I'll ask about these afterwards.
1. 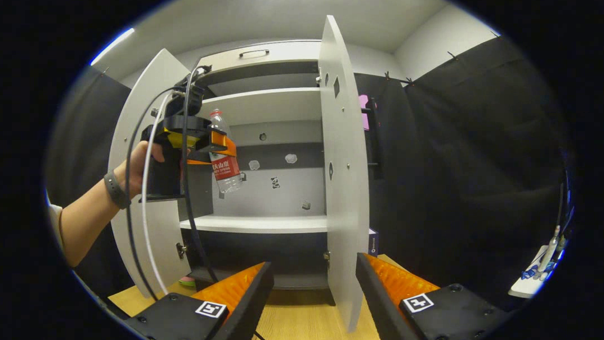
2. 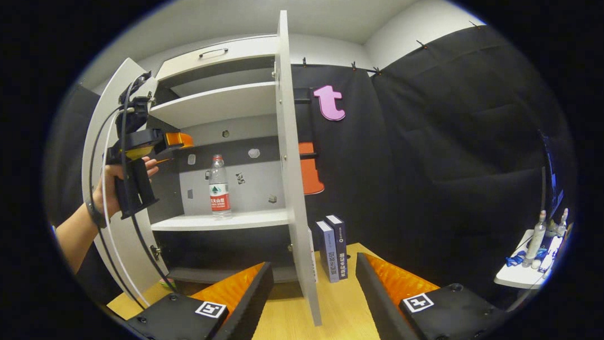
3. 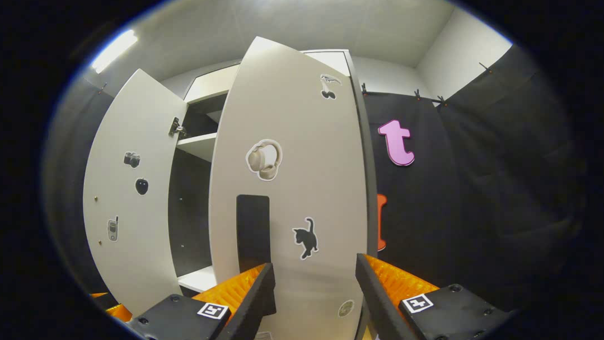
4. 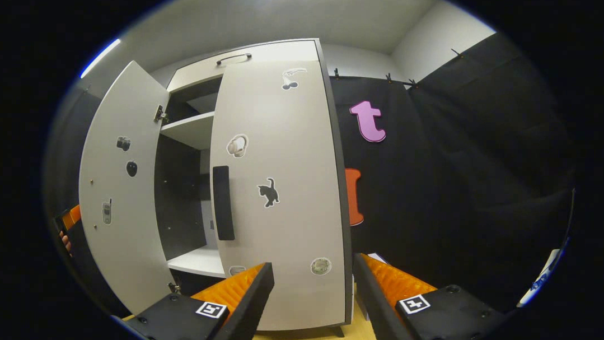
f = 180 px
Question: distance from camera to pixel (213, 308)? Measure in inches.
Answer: 2.2 inches

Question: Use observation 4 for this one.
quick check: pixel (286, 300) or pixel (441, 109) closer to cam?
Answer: Pixel (286, 300)

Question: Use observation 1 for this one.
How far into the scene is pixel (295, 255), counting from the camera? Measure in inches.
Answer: 28.8 inches

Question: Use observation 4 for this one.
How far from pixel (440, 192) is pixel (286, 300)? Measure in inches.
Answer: 38.5 inches

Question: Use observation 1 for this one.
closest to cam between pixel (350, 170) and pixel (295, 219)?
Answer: Pixel (350, 170)

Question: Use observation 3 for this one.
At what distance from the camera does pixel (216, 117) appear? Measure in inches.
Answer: 23.4 inches

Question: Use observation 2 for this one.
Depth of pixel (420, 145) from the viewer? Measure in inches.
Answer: 34.2 inches

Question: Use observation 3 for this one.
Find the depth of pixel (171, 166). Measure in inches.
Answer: 16.2 inches

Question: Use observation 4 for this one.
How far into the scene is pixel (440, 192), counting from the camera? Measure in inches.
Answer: 31.0 inches

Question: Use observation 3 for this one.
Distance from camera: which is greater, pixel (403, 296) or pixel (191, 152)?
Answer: Pixel (191, 152)

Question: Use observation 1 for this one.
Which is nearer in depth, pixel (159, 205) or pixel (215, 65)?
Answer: Pixel (159, 205)

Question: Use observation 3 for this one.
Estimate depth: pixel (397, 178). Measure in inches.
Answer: 31.3 inches

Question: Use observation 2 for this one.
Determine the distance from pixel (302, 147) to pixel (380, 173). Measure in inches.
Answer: 20.1 inches

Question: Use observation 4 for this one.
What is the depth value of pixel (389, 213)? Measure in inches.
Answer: 32.4 inches

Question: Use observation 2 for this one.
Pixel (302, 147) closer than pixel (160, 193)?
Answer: Nope

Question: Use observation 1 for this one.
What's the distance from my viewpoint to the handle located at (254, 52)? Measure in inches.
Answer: 20.9 inches

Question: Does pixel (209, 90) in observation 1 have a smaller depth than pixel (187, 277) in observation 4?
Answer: Nope

